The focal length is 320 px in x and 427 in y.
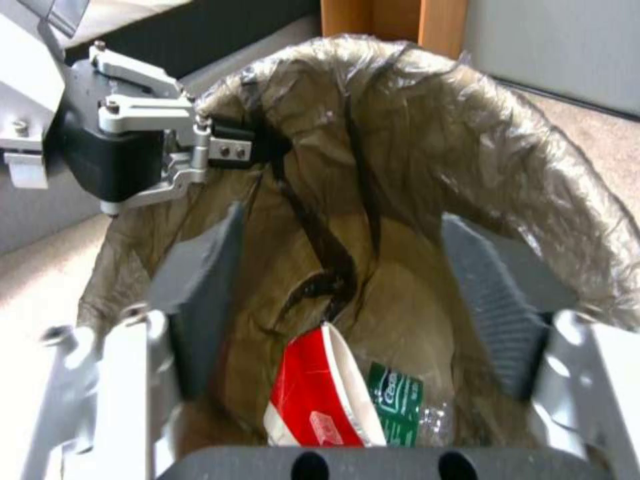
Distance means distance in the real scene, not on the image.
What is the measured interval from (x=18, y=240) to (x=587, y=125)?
147.6 centimetres

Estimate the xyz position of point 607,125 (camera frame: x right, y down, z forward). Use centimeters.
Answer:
(77.7, -24.7, 86.9)

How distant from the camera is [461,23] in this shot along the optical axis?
1031 millimetres

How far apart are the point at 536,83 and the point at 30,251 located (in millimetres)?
1473

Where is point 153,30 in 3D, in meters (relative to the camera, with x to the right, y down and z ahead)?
(-0.416, -0.405, 0.804)

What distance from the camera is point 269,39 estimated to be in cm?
104.9

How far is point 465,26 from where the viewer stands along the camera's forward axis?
1073 millimetres

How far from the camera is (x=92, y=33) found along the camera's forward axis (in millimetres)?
682

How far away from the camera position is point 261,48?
103.5 cm

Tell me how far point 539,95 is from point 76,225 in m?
1.363

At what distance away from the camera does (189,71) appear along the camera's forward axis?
909mm

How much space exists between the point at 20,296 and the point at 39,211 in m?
0.157

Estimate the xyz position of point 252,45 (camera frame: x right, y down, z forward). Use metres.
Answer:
(-0.212, -0.474, 1.014)

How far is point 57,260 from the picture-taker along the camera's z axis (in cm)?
76.6

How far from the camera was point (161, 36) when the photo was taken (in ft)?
2.692

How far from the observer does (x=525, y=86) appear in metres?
1.034
